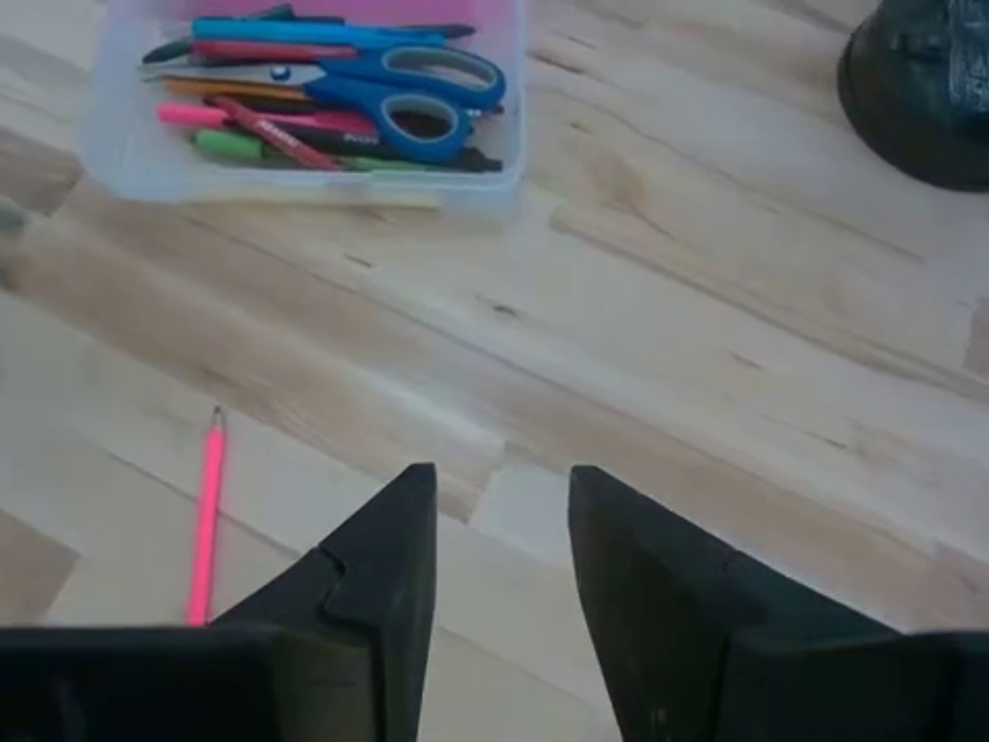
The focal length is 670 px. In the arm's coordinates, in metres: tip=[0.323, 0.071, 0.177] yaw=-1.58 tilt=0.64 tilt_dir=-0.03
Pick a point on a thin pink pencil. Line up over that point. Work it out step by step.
Thin pink pencil: pixel (217, 435)
Spot straight below the gripper: (456, 539)
Error right in the image ≈ -0.110 m
Error up in the image ≈ 0.047 m
Image right, in the arm's axes = (cos(yaw), sin(yaw)) = (cos(-1.58), sin(-1.58)) = (-0.009, -1.000)
Image up, in the arm's axes = (-sin(yaw), cos(yaw)) = (1.000, -0.009)
Move = error right × image right + error up × image up = -0.110 × (-0.009, -1.000) + 0.047 × (1.000, -0.009) = (0.048, 0.110) m
Goal = tip + move = (0.323, 0.071) + (0.048, 0.110) = (0.371, 0.181) m
Length of the move = √(0.048² + 0.110²) = 0.120 m
Lined up before the move (within 0.02 m)? 0.120 ≥ 0.02, so no
